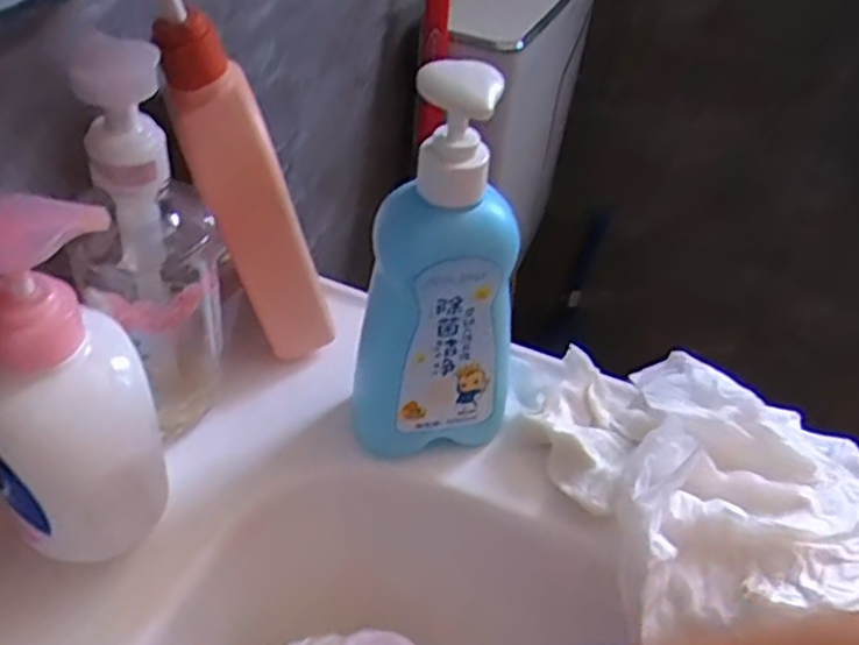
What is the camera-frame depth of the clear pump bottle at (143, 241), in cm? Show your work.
Edge pixels: (78, 46), (200, 420)
True size parallel to the image plane ~ 18.5 cm
Size in the image = sqrt((200 - 78)**2 + (420 - 46)**2) = 393 px
Focal length ~ 790 px
Depth = focal length * true size / size in the image = 790 * 18.5 / 393 = 37.2 cm
